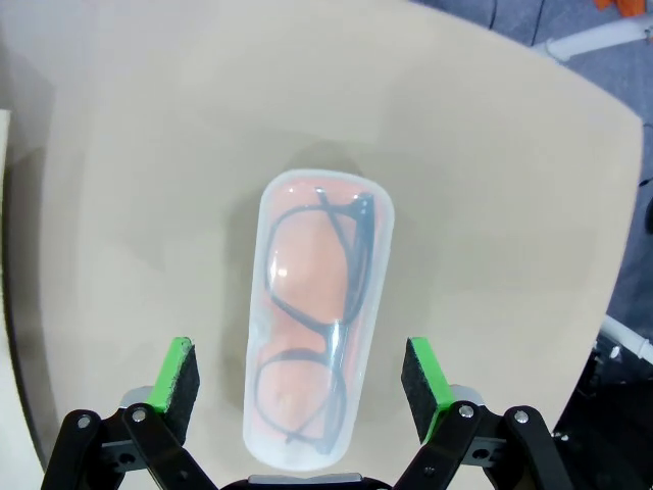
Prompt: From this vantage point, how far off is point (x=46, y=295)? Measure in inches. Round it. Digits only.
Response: 7

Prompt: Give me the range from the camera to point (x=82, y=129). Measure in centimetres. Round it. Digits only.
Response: 16

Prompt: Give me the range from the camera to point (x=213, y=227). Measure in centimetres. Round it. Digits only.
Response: 18

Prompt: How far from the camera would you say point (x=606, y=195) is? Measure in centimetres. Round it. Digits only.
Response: 19

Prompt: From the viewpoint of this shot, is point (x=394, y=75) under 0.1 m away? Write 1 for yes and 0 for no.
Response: 0

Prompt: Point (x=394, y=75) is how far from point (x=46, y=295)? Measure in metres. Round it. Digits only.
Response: 0.24

